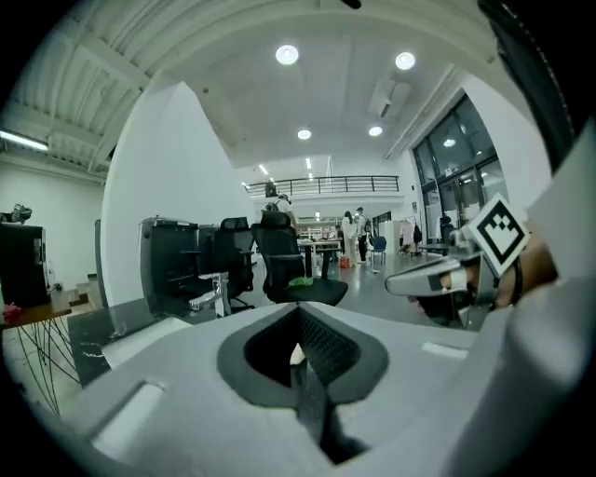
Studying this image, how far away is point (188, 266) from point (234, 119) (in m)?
6.374

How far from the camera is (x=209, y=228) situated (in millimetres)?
1781

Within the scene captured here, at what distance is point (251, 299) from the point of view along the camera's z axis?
5.882 ft

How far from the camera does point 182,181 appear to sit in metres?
1.603

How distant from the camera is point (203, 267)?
1.641m

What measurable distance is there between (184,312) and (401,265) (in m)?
4.546

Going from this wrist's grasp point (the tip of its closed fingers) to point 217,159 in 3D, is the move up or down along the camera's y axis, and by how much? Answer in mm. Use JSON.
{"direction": "up", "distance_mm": 1735}

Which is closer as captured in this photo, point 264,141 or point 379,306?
point 379,306

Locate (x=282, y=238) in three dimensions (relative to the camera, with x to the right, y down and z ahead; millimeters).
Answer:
(-145, 30, 1344)

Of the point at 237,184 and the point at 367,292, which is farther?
the point at 237,184

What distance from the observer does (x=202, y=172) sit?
2098 mm

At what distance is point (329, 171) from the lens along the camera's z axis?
6.459 metres

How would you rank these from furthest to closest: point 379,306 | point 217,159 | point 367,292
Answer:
point 217,159
point 367,292
point 379,306

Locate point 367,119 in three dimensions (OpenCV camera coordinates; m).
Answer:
(2.864, -4.782, 4.450)

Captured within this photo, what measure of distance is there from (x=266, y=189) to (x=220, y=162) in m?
3.981

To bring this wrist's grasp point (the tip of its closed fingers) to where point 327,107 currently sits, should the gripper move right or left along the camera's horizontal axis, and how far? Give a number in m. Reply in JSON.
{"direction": "right", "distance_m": 1.125}

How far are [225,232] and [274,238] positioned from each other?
0.705m

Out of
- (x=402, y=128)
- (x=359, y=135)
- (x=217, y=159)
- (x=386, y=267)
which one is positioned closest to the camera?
(x=217, y=159)

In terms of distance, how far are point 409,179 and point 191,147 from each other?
756.1 centimetres

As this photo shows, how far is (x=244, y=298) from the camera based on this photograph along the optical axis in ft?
5.941

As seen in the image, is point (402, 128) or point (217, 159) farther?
point (402, 128)

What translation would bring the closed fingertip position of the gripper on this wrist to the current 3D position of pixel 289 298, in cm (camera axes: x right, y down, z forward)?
(-6.4, 36.1, 76.9)

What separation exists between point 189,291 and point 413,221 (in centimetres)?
698.5

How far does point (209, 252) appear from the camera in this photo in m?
1.716

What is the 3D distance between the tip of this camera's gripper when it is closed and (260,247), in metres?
1.075

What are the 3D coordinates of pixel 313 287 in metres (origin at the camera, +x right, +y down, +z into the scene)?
(0.124, 0.409, 1.071)

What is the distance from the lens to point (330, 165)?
250.72 inches
